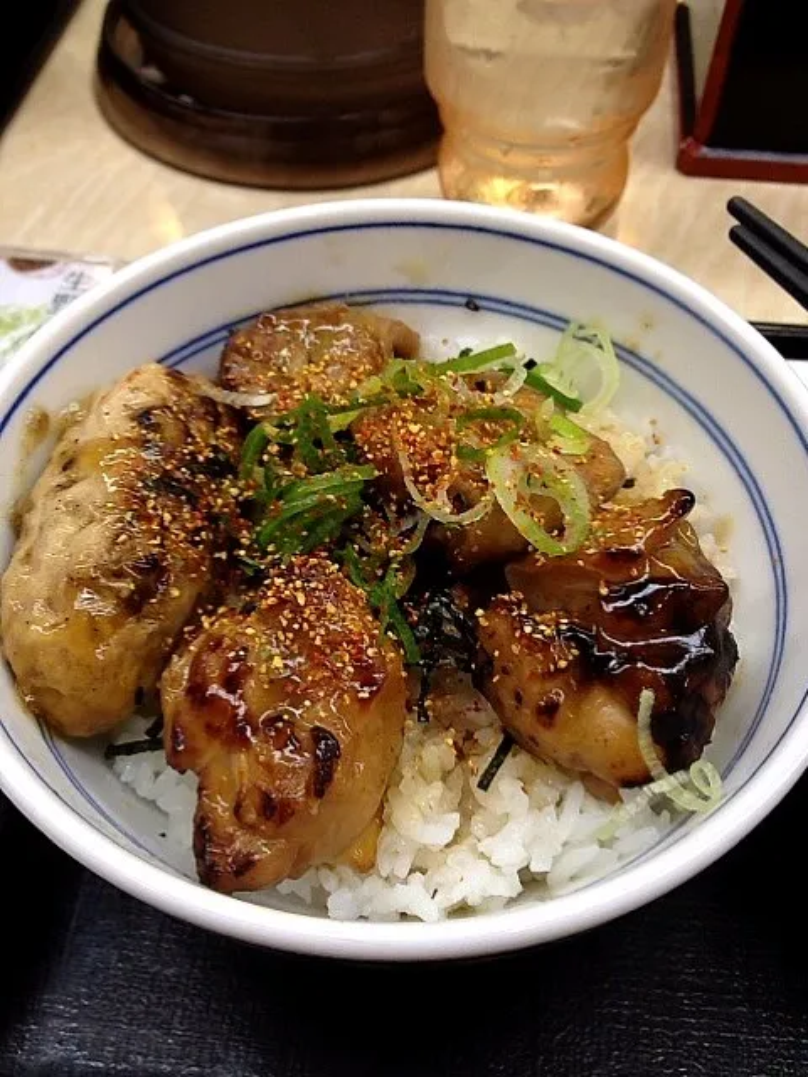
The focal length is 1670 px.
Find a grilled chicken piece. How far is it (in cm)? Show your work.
Position in the image: (287, 727)
Edges: (253, 889), (320, 559)
Span in pixels = √((320 - 253)² + (889 - 559)²) = 337 px
Real span ≈ 5.7 cm
Distance = focal length × real span / span in pixels = 1670 × 5.7 / 337 = 28.2 cm
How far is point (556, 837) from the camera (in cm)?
30.3
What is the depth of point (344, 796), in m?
0.278
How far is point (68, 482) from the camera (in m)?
0.309
